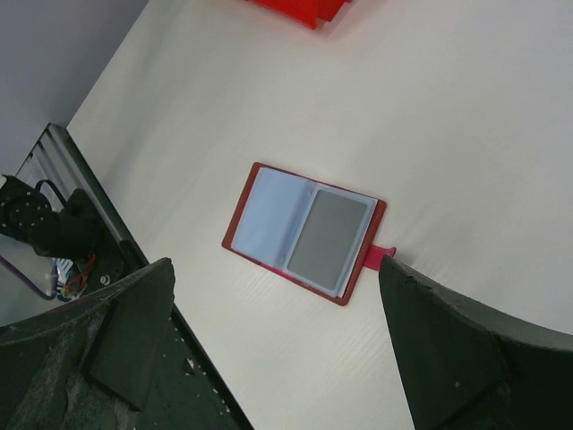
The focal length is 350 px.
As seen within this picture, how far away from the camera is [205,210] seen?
16.89 inches

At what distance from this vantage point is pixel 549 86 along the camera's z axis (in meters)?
0.278

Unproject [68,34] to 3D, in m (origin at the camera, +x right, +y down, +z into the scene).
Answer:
(-0.379, -0.319, 0.603)

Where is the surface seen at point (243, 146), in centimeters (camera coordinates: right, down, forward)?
(-5.2, -8.6, 42.2)

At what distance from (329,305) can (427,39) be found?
273mm

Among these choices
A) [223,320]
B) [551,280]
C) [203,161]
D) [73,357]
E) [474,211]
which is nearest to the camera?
[73,357]

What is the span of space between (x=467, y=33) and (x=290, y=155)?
20.3cm

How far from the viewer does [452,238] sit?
11.36 inches

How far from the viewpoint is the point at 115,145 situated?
55.1cm

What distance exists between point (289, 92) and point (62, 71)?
48.6 cm

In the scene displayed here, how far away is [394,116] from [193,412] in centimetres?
36.7

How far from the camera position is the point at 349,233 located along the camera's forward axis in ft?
1.068

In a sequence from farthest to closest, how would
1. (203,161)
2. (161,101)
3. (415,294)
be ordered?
1. (161,101)
2. (203,161)
3. (415,294)

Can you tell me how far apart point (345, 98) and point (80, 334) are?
0.344 metres

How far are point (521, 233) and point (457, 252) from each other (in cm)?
4.8

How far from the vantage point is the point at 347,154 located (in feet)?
1.156

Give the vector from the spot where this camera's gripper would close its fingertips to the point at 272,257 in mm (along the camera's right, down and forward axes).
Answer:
(-10, 20, 210)

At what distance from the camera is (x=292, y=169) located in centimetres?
38.1

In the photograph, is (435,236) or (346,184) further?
(346,184)

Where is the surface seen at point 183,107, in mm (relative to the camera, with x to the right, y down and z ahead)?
(-145, -155, 492)

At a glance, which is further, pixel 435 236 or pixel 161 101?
pixel 161 101

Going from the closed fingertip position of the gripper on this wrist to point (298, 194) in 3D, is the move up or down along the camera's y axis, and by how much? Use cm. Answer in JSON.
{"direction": "up", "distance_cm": 4.4}

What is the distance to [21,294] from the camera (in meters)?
0.588

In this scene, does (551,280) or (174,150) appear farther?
(174,150)

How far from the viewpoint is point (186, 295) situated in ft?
1.359

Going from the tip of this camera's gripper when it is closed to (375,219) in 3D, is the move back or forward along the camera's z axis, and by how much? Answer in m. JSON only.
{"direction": "forward", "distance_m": 0.169}

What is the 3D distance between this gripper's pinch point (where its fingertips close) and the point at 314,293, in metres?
0.195
